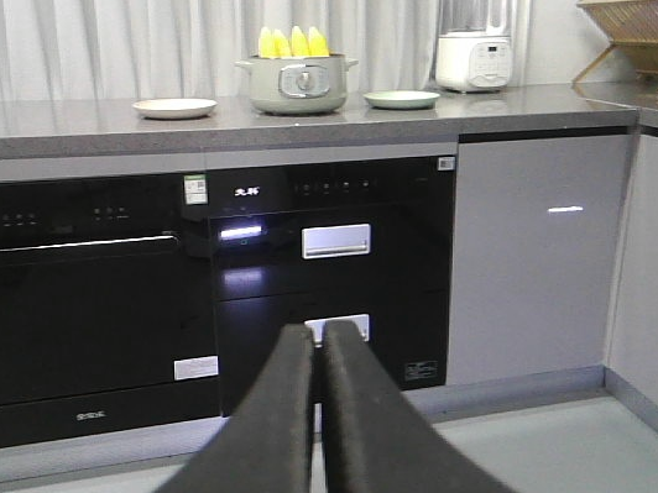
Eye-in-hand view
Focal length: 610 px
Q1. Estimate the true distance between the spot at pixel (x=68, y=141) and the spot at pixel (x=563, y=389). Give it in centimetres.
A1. 142.4 centimetres

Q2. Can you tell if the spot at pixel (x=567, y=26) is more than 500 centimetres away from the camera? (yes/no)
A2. no

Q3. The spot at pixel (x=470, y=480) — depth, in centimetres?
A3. 7.1 centimetres

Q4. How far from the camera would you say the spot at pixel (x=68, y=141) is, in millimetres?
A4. 1213 millimetres

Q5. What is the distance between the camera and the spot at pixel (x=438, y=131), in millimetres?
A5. 1388 millimetres

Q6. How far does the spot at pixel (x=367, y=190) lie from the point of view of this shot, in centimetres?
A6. 141.0 centimetres

